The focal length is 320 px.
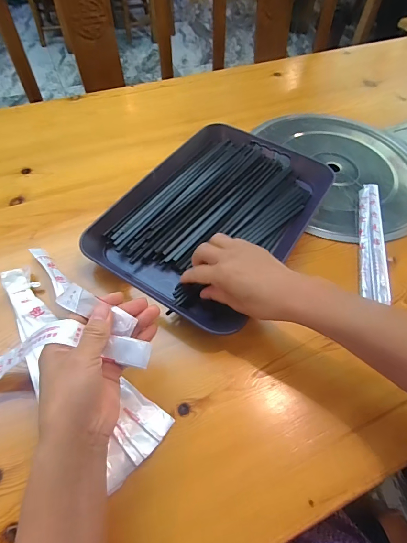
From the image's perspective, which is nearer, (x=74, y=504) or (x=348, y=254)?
(x=74, y=504)

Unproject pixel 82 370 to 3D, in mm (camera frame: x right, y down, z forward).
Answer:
(-93, 77, 247)

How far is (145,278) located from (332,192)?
0.345m

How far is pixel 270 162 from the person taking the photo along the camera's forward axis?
542 mm

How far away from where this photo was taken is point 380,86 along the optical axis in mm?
747

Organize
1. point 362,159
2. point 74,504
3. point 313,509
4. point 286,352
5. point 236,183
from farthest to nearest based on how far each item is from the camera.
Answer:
1. point 362,159
2. point 236,183
3. point 286,352
4. point 313,509
5. point 74,504

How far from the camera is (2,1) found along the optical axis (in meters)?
0.640

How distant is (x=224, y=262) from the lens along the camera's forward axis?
1.084 ft

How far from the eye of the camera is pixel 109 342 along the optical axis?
11.42 inches

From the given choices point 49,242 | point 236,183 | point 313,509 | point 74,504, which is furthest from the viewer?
point 236,183

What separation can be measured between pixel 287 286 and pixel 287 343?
0.326 ft

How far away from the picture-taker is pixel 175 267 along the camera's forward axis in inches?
16.44

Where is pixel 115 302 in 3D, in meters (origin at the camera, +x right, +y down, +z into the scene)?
(-0.083, 0.029, 0.299)

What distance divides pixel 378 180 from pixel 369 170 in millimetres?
30

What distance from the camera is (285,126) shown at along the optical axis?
64.1 cm

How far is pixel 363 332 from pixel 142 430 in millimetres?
228

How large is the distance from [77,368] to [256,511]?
0.214m

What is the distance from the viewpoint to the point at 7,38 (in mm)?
693

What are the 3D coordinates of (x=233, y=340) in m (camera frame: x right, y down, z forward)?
(0.035, 0.081, 0.376)

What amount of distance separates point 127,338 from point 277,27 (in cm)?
100.5

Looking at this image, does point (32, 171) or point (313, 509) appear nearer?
point (313, 509)

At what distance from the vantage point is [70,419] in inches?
9.12

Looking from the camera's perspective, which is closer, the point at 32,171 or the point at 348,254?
the point at 348,254
